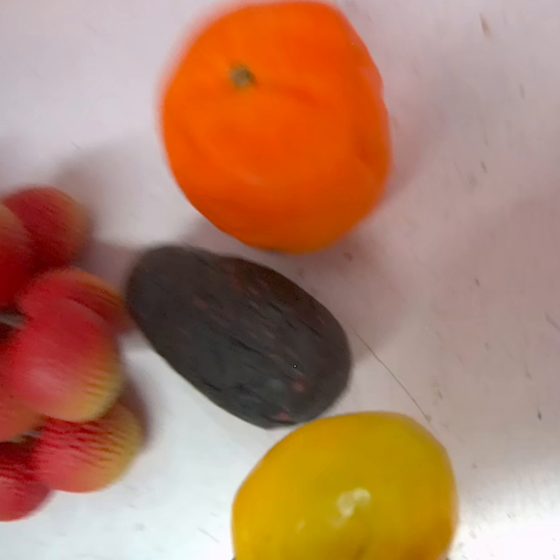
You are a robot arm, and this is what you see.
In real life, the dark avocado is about 3.3 inches long.
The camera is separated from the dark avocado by 5.5 inches.
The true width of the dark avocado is 1.8 inches.
